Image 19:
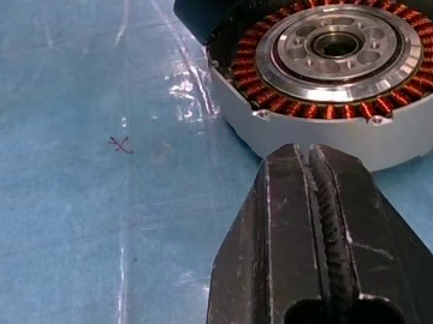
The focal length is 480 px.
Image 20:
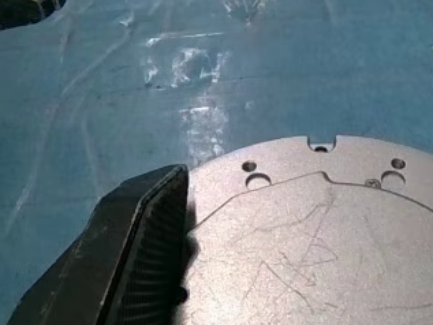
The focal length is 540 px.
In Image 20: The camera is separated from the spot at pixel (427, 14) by 208 millimeters.
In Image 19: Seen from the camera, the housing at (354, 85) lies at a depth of 153 millimeters.
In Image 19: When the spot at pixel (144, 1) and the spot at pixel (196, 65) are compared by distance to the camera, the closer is the spot at pixel (196, 65).
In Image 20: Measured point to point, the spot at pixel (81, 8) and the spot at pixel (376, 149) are 159 millimeters apart.
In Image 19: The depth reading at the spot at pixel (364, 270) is 62 millimeters.
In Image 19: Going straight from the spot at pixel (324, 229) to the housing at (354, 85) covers 93 millimeters.
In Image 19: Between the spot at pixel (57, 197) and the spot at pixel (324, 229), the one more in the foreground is the spot at pixel (324, 229).
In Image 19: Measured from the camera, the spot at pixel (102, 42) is 234 millimeters away.
